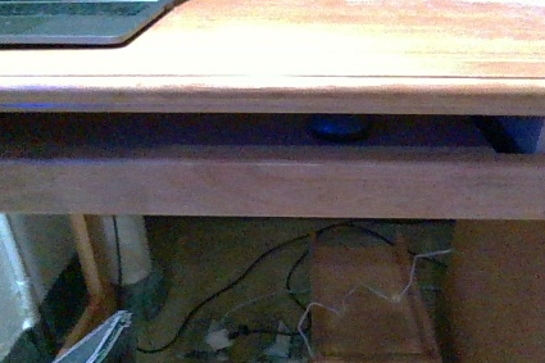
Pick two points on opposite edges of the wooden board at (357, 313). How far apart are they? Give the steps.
Real span ≈ 22.7 cm
Edges: (312, 315), (426, 311)
Apparent span = √((426 − 312)² + (315 − 311)²) = 114 px
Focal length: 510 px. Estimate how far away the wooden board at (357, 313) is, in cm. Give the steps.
Distance = focal length × real span ÷ apparent span = 510 × 22.7 ÷ 114 = 101.6 cm
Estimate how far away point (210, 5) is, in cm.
60.9
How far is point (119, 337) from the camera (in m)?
0.092
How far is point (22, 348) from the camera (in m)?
0.960
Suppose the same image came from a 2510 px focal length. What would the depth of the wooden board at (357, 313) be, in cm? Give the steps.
Distance = focal length × real span ÷ apparent span = 2510 × 22.7 ÷ 114 = 499.8 cm
